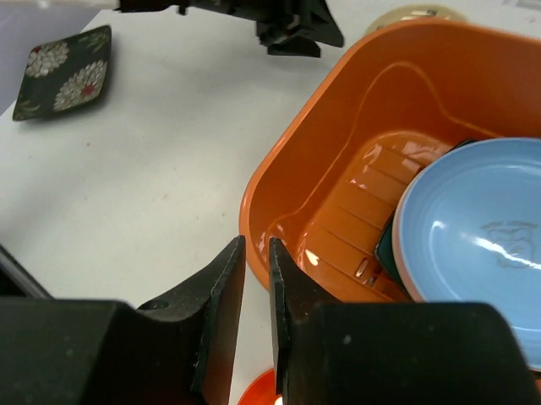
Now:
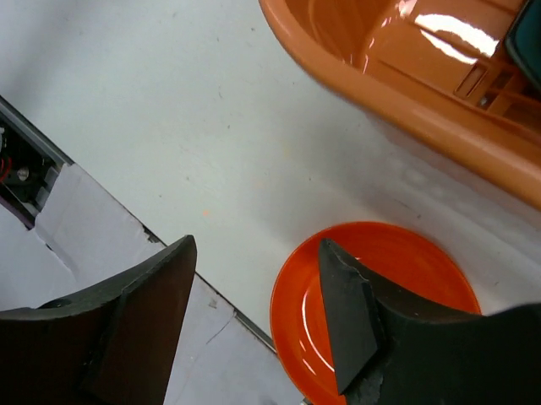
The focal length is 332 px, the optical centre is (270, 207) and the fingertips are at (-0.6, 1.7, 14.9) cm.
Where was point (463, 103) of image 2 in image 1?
[359, 282]
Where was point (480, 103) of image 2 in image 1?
[368, 282]
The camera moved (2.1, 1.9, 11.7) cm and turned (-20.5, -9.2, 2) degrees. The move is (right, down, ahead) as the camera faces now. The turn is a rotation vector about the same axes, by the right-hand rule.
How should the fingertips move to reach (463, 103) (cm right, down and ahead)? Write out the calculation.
Same point in image 1: (359, 282)
Lens distortion: small
Without the rotation = (359, 282) rotated by (20.5, 9.2, -2) degrees = (419, 158)
Shift in y = 158 - 103 = 55 px
Pixels from centre = 158 - 207 = -49 px
Depth = (focal length * move down - pixels from centre * move ahead) / shift = (332 * 1.9 - (-49) * 11.7) / 55 = (630.8 - (-573.3)) / 55 = 1204.1 / 55 = 21.9 cm
Right of the camera = (x - centre x) * depth / focal length = (463 - 270) * 21.9 / 332 = 12.7 cm
Down from the camera = (y - centre y) * depth / focal length = (103 - 207) * 21.9 / 332 = -6.9 cm
Offset = (right, down, depth) - fingertips = (12.7, -6.9, 21.9) - (-0.6, 1.7, 14.9) = (13.3, -8.6, 7.0) cm
Would closing now pinch that exact spot? no
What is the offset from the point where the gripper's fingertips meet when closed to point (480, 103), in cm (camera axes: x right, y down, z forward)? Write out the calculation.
Same point in image 1: (368, 282)
Lens distortion: small
Without the rotation = (368, 282) rotated by (20.5, 9.2, -2) degrees = (429, 158)
Shift in y = 158 - 103 = 55 px
Pixels from centre = 158 - 207 = -49 px
Depth = (focal length * move down - pixels from centre * move ahead) / shift = (332 * 1.9 - (-49) * 11.7) / 55 = (630.8 - (-573.3)) / 55 = 1204.1 / 55 = 21.9 cm
Right of the camera: about 14.1 cm
Down from the camera: about -7.0 cm
Offset = (right, down, depth) - fingertips = (14.1, -7.0, 21.9) - (-0.6, 1.7, 14.9) = (14.7, -8.7, 7.0) cm
Would closing now pinch that exact spot? no
